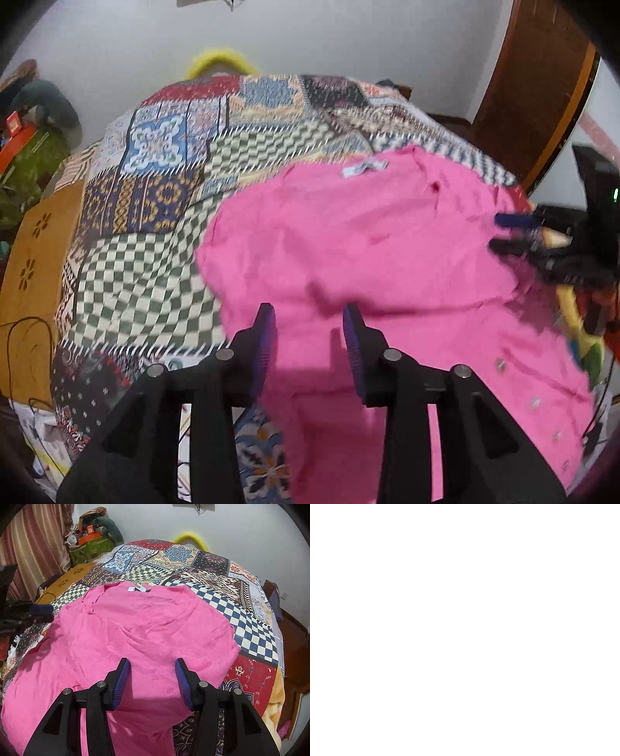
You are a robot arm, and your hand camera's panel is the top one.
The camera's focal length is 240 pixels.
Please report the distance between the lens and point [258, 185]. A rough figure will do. 0.24 m from the camera.
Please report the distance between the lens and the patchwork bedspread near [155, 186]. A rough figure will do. 0.32 m from the camera.
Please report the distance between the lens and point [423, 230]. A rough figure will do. 0.18 m from the camera.
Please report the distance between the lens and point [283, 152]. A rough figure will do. 0.33 m from the camera.
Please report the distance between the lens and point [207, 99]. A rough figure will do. 0.40 m from the camera.
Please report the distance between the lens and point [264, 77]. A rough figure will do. 0.46 m from the camera.
